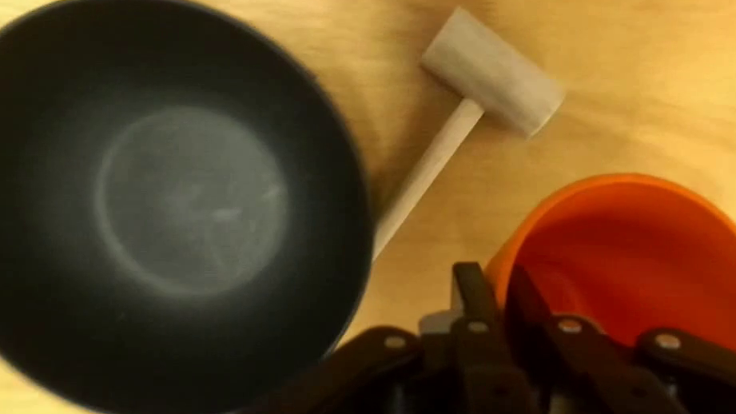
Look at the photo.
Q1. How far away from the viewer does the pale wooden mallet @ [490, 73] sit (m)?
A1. Roughly 0.262 m.

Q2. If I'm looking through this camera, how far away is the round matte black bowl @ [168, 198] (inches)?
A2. Roughly 11.5 in.

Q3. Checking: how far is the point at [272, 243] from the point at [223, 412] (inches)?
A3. Roughly 3.4 in.

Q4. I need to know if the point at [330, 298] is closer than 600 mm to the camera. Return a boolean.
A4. True

